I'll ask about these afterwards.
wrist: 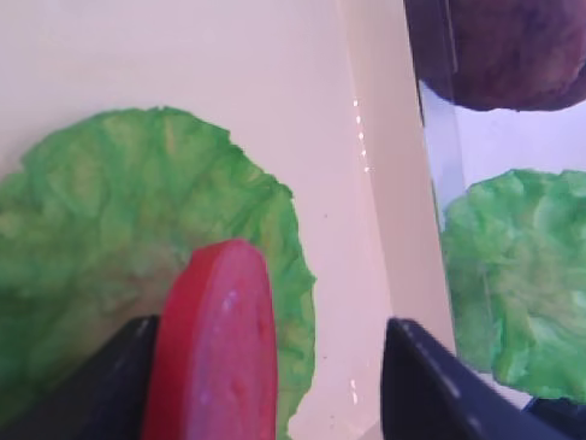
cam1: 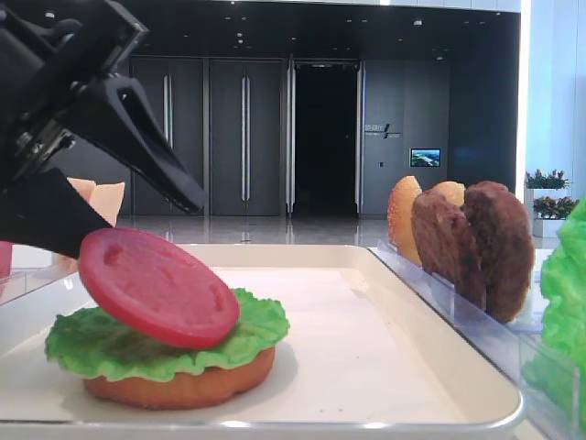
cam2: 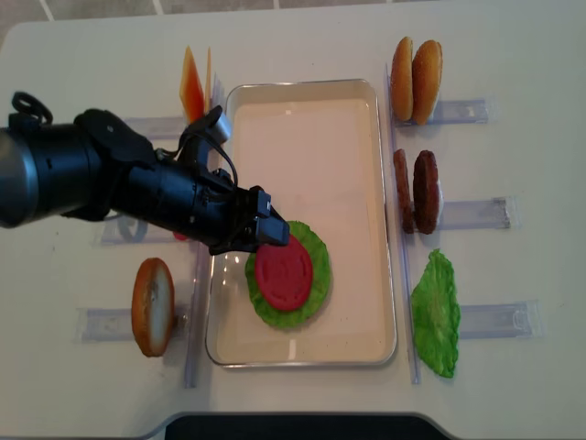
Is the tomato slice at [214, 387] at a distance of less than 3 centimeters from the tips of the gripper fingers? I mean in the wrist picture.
yes
